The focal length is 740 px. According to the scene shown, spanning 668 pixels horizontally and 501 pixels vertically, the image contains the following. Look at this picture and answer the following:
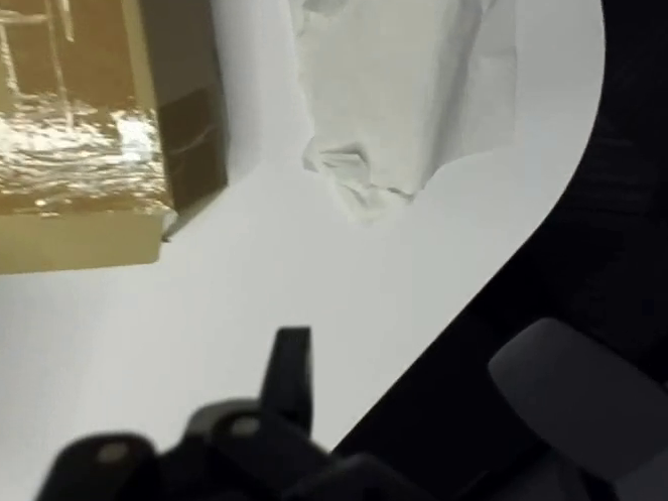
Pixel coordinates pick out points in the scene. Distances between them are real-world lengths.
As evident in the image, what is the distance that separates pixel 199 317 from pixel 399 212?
0.466 feet

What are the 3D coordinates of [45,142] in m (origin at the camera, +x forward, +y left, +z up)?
(0.330, 0.125, 0.047)

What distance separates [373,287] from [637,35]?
91.4 centimetres

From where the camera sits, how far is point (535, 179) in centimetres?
45.5

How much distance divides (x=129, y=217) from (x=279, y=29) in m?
0.12

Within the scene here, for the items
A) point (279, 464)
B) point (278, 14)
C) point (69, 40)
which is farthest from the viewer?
point (278, 14)

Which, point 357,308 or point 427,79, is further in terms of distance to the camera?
point 357,308

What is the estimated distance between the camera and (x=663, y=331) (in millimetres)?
1525

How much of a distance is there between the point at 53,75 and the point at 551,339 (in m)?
0.46

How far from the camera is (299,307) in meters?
0.48

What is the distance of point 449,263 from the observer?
1.565 ft

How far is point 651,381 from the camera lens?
650 mm

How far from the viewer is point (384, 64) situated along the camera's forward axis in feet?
1.30

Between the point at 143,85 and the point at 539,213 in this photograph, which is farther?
the point at 539,213

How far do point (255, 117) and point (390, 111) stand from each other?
0.07 metres

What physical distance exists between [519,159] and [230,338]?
215 mm

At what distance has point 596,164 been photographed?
1297 millimetres

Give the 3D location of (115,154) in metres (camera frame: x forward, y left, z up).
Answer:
(0.336, 0.097, 0.043)

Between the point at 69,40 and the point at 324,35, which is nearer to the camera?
the point at 69,40

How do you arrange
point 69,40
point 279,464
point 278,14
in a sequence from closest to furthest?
point 279,464 < point 69,40 < point 278,14

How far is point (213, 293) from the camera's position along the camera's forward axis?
1.519ft

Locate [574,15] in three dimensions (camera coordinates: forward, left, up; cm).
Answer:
(40.7, -13.4, 13.0)

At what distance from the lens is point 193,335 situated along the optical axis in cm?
47.6
